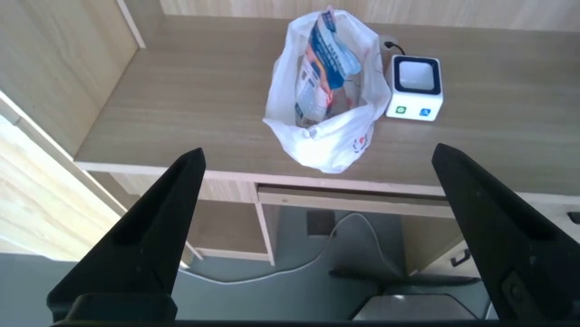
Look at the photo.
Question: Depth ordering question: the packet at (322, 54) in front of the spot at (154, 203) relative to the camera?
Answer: Nope.

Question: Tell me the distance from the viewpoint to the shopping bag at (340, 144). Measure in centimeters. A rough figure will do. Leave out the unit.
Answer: 44

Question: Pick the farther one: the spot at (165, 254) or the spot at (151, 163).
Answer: spot at (151, 163)

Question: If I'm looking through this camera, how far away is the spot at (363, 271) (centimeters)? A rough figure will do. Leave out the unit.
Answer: 107

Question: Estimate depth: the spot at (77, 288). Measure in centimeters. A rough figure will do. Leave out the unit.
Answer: 7

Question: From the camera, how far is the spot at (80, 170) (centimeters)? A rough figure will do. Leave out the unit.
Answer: 54

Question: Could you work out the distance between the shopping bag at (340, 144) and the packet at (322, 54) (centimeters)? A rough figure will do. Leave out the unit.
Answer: 15

